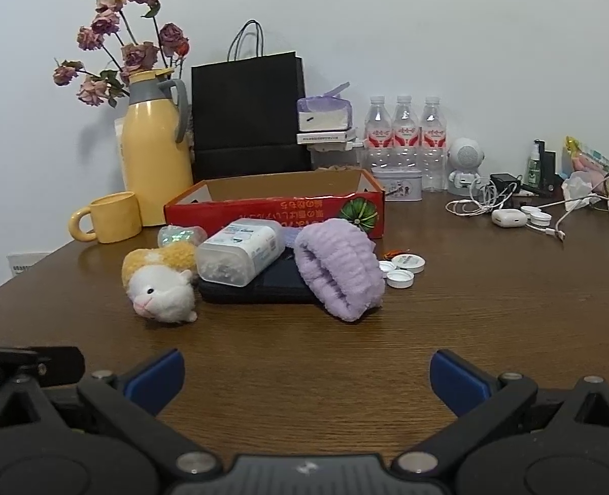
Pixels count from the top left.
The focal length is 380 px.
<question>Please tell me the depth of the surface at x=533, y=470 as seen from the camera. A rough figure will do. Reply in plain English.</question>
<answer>It's about 5 centimetres away.</answer>
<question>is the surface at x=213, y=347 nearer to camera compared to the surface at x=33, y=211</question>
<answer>yes</answer>
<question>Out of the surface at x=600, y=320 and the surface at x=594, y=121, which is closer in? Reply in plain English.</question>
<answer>That's the surface at x=600, y=320.</answer>
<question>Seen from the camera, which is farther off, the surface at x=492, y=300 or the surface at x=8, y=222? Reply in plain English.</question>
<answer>The surface at x=8, y=222 is farther.</answer>
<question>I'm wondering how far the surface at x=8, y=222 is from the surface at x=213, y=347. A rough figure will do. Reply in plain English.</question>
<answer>Roughly 130 centimetres in a straight line.</answer>
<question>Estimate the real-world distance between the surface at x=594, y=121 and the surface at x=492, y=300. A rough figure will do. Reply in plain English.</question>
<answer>Around 78 centimetres, point to point.</answer>
